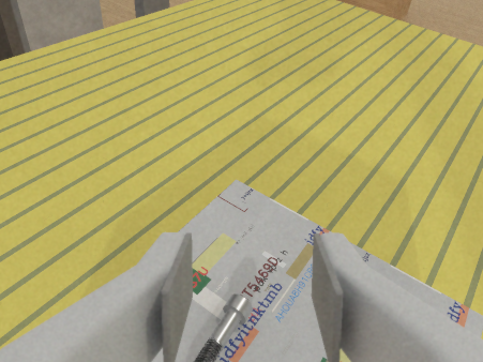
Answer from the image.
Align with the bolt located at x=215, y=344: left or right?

Relative to my fingers, the bolt located at x=215, y=344 is on my left.

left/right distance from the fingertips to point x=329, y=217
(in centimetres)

The sideways correction needed to align the end effector with point x=329, y=217 is 6.5 centimetres to the right.

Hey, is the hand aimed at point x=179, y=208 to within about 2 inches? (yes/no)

No

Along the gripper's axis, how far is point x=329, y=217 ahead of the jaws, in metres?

In the pointing direction, the distance still to close between the jaws and point x=329, y=217 is 0.209 metres.

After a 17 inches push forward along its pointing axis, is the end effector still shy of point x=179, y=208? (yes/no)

No

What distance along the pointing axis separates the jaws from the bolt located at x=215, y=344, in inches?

Depth-wise, along the approach, the bolt located at x=215, y=344 lies in front of the fingers by 1.5 inches.

